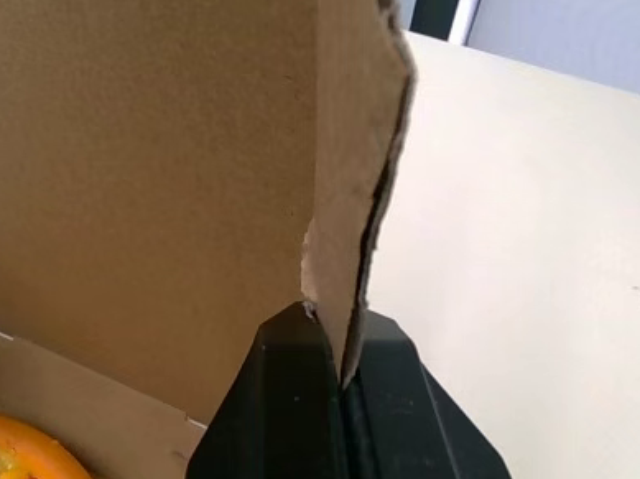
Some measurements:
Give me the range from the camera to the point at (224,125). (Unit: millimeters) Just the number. 113
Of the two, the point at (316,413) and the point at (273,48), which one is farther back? point at (273,48)
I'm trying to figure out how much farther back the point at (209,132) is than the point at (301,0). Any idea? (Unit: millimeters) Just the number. 27
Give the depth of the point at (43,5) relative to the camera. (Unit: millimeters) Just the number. 112
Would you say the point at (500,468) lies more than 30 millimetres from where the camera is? Yes.
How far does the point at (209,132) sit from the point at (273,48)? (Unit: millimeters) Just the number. 25
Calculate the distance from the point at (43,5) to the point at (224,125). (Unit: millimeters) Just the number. 39
